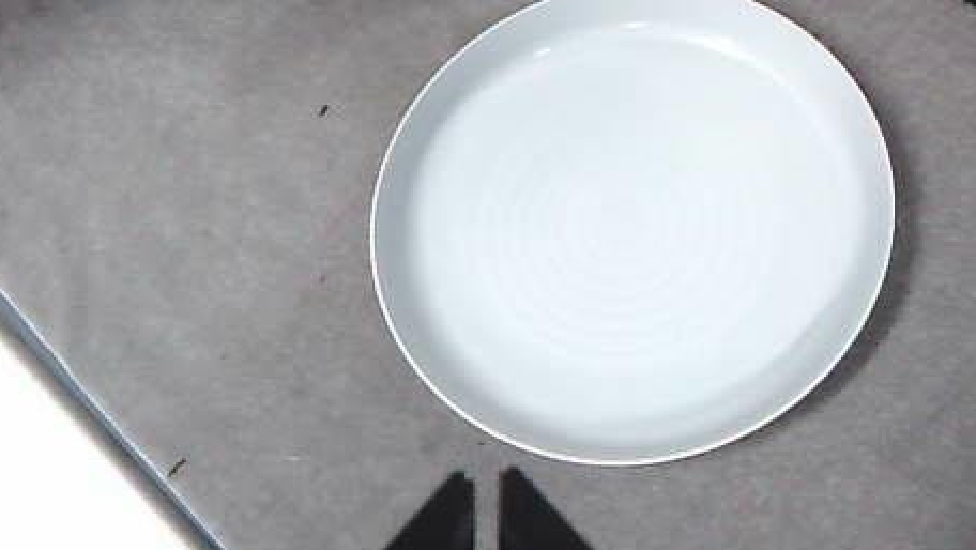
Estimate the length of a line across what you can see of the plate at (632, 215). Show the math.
Physical size: about 18.5 cm
Edge pixels: (371, 223), (891, 223)
Size in the image = 891 - 371 = 520 px
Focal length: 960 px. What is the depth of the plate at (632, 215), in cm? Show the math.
Depth = focal length * physical size / size in the image = 960 * 18.5 / 520 = 34.2 cm
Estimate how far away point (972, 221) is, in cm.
33.0
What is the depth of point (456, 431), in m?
0.353
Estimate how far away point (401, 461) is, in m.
0.355
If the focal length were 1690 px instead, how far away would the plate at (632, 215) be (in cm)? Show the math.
Depth = focal length * physical size / size in the image = 1690 * 18.5 / 520 = 60.1 cm
